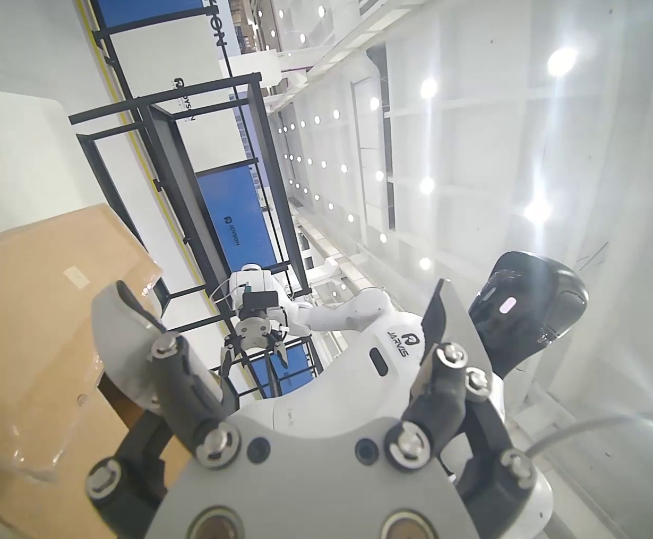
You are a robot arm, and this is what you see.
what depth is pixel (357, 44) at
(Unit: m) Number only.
4.823
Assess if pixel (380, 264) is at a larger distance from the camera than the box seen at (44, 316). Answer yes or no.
yes
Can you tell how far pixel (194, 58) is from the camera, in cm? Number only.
224.4
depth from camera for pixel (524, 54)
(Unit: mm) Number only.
3366
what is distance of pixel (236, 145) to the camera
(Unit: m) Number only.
2.671
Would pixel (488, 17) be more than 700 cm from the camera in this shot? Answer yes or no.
no
